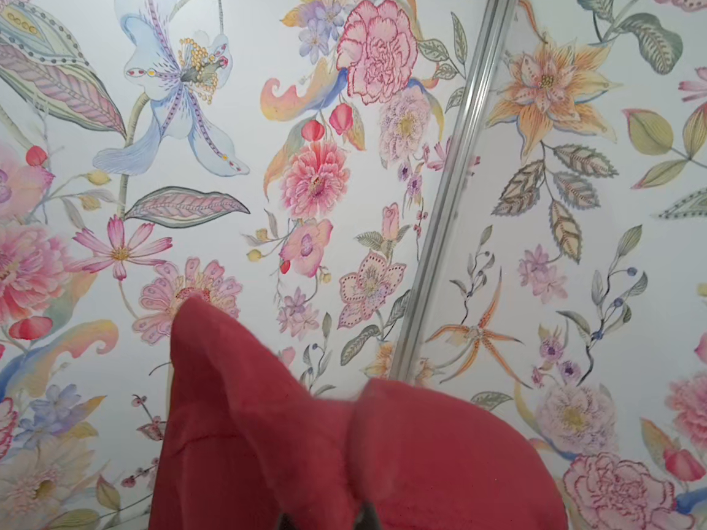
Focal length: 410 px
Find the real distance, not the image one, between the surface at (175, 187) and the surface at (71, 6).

About 19.8 centimetres

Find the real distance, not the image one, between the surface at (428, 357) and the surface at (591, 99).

About 54.6 centimetres

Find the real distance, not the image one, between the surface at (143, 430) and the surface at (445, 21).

About 78.5 centimetres

